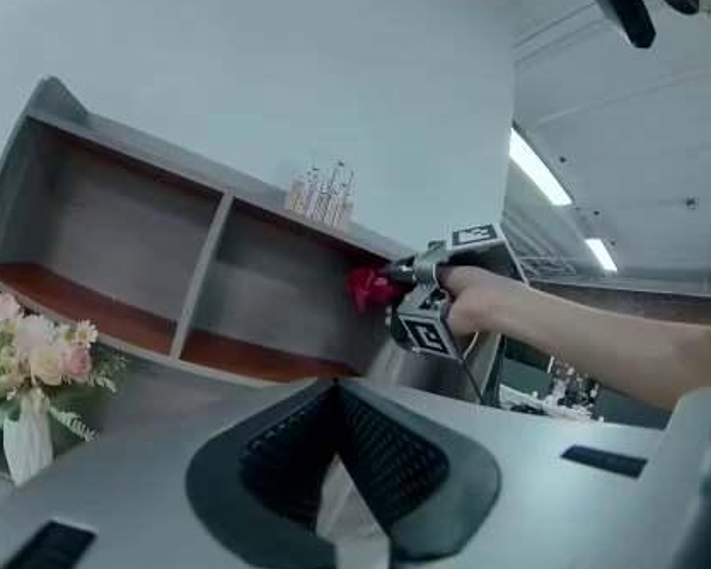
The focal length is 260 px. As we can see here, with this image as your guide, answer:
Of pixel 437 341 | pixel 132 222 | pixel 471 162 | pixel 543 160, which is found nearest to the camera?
pixel 437 341

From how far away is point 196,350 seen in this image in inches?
12.34

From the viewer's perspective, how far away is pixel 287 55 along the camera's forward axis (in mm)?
383

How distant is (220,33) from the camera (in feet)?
1.05

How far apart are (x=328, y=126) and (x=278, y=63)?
0.17m

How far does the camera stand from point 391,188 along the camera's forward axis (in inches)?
20.33

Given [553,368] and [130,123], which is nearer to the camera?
[130,123]

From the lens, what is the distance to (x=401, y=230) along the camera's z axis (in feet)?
1.76

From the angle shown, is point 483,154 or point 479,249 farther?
point 483,154

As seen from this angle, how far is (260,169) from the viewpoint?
398 mm

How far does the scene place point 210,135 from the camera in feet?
1.16

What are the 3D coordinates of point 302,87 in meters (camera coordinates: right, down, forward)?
(-0.102, -0.383, 0.408)

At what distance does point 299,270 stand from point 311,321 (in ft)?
0.32

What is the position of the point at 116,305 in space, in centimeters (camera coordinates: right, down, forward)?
(-35.4, 4.3, 30.0)

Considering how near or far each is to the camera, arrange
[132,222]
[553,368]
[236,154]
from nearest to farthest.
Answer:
[132,222]
[236,154]
[553,368]

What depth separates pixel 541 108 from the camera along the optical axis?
58.77 inches

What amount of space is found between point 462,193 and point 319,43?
499 mm

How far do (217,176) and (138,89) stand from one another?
0.23 m

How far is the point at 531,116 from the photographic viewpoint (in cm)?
162.3

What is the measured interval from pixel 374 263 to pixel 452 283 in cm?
18.8

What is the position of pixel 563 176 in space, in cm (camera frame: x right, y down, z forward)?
(221.6, -107.1, 214.8)

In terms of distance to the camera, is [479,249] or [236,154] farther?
[236,154]

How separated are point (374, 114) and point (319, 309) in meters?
0.42
